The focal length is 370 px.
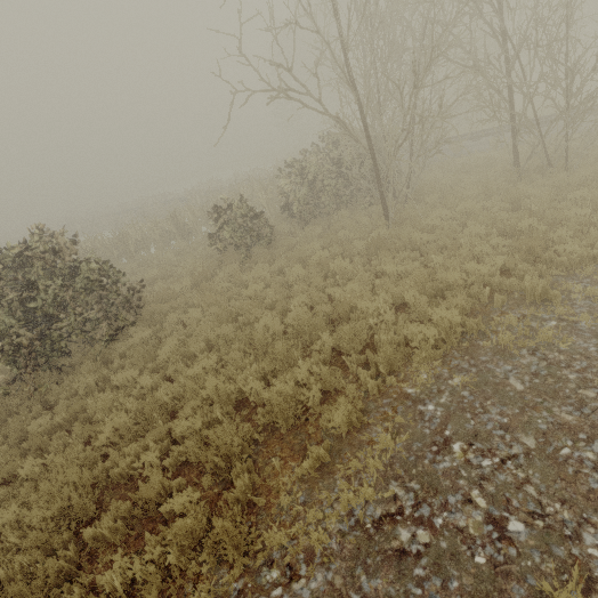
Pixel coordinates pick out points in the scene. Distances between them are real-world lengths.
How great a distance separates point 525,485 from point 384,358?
2.63m

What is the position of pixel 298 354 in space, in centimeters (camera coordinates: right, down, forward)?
(0, 95, 637)

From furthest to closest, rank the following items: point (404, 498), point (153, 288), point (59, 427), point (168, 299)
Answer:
point (153, 288) > point (168, 299) > point (59, 427) > point (404, 498)

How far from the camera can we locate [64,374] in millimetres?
9385

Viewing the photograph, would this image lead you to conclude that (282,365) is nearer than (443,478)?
No

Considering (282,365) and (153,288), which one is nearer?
(282,365)

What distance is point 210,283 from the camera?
11.2 meters

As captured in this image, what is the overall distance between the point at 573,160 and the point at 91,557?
15.8 metres

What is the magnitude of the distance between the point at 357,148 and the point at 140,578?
14080 mm

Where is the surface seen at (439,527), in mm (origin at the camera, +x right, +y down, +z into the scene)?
(1498, 2416, 3834)

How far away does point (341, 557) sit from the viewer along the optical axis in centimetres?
390

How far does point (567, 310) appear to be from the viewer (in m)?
6.11

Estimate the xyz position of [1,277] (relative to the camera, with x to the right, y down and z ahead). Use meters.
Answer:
(-6.47, -0.48, 8.31)

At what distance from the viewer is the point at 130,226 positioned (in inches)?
844

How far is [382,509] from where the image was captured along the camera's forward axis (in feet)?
13.8

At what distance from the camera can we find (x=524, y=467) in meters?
4.08

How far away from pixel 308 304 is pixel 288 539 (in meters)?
5.38

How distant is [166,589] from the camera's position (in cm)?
421

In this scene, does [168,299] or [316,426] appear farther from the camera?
[168,299]

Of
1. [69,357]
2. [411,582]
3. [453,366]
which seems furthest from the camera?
[69,357]

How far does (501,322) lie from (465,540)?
3920 millimetres

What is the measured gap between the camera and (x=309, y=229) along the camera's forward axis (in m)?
13.5

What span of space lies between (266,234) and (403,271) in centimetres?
623
